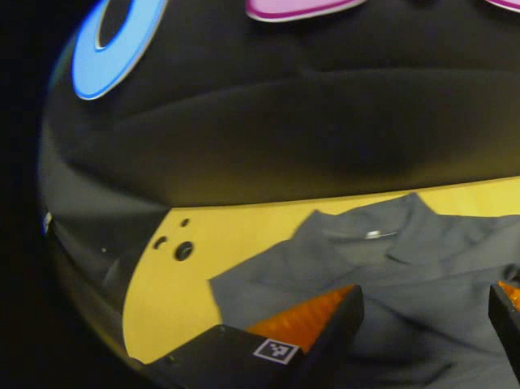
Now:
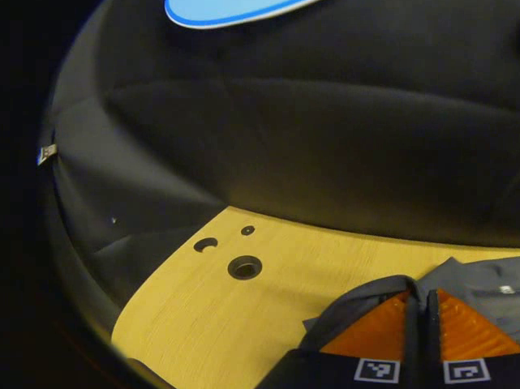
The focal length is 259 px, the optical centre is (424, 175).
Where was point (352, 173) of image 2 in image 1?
[214, 159]
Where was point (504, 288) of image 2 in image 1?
[372, 233]
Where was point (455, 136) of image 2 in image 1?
[251, 113]
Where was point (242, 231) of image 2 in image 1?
[181, 224]
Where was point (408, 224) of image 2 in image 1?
[276, 189]
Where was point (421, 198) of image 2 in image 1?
[266, 166]
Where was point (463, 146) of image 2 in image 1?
[261, 118]
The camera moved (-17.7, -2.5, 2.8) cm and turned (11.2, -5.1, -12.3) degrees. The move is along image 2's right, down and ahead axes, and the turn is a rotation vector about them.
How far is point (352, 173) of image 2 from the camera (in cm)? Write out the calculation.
Match in image 1: (214, 159)
Lens distortion: too large to triangulate
Estimated depth ≈ 26.8 cm
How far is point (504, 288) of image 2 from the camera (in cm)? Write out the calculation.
Match in image 1: (372, 233)
Lens distortion: too large to triangulate
Estimated depth ≈ 29.0 cm
